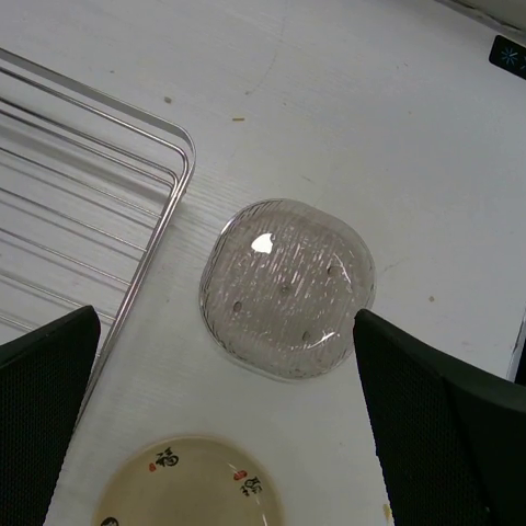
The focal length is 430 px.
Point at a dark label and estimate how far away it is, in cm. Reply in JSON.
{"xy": [512, 57], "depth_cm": 43.9}
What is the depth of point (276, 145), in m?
0.397
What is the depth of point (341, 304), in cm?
38.8
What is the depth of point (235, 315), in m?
0.375
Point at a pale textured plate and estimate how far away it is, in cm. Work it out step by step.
Pixel: (185, 481)
Edges: (111, 481), (270, 481)
Size in pixels = 270 - 111 = 159 px
Real size ≈ 12.9 cm
Distance from the camera = focal length · real size / size in pixels = 430 · 12.9 / 159 = 34.9 cm
